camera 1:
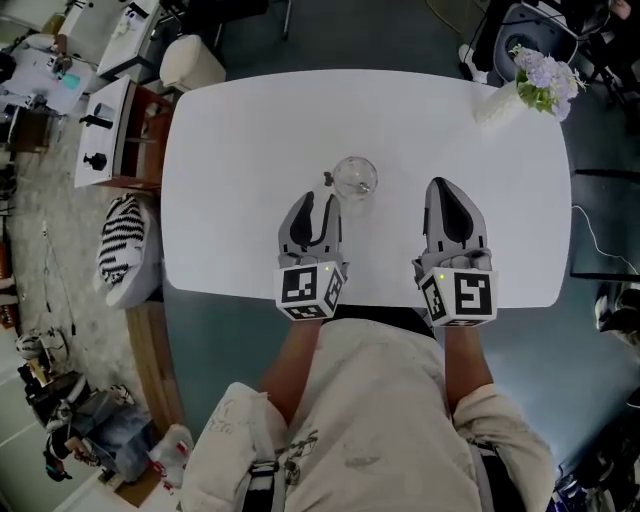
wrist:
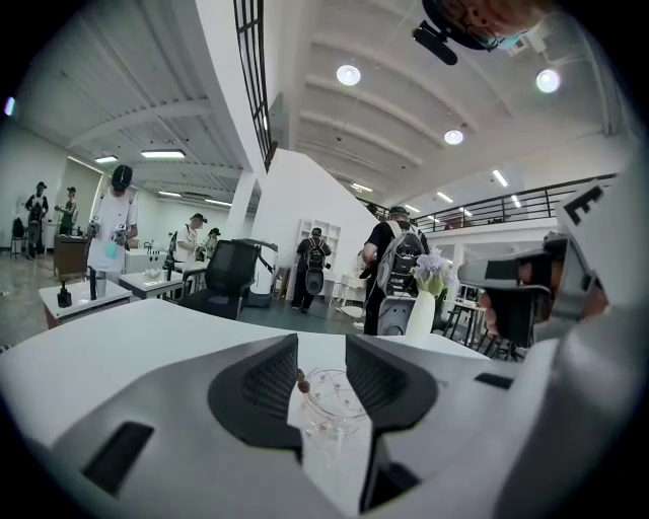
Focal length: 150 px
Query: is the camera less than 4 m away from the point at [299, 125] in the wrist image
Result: No.
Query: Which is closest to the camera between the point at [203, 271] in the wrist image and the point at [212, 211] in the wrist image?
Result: The point at [203, 271] in the wrist image.
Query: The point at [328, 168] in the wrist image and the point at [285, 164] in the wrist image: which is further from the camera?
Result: The point at [328, 168] in the wrist image.
